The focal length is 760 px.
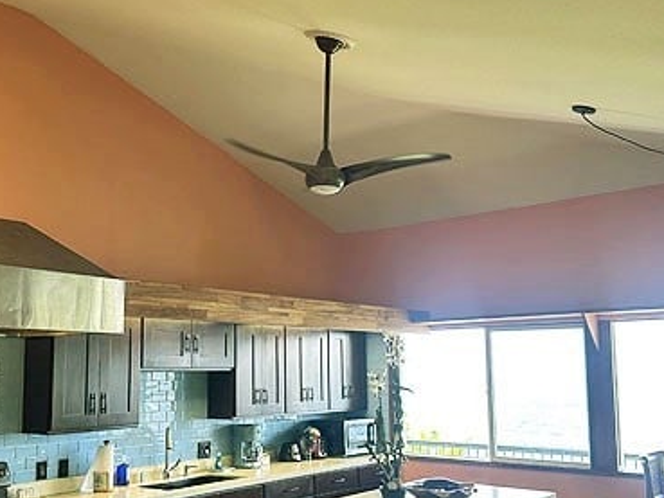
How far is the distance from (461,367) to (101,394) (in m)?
3.29

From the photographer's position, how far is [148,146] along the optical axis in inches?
218

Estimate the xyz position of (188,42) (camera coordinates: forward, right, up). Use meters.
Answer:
(4.45, -0.83, 1.19)

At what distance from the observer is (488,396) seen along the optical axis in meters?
6.42

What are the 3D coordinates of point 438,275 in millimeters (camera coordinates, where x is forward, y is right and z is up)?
(6600, 911, -237)

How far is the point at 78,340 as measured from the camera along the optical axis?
4.42 metres

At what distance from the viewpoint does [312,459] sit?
6180 mm

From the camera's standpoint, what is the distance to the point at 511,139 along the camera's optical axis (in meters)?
5.19

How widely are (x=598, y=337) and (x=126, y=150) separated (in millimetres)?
3754

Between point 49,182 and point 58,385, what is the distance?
1.34m

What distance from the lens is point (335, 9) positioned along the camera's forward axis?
3249 mm

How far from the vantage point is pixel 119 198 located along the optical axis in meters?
5.26

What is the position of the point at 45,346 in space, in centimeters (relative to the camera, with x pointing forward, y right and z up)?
(433, -166, -56)

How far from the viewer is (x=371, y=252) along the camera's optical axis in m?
7.04

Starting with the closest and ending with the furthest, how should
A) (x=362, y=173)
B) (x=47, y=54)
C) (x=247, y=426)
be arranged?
(x=362, y=173), (x=47, y=54), (x=247, y=426)

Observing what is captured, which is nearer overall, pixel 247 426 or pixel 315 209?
pixel 247 426

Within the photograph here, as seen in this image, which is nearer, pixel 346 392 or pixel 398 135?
pixel 398 135

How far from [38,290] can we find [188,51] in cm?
174

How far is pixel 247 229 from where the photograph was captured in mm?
6308

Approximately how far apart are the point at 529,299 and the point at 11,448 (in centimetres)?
394

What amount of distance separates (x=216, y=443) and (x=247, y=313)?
109cm

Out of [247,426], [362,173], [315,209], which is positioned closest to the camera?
[362,173]

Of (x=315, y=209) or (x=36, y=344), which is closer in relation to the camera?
(x=36, y=344)
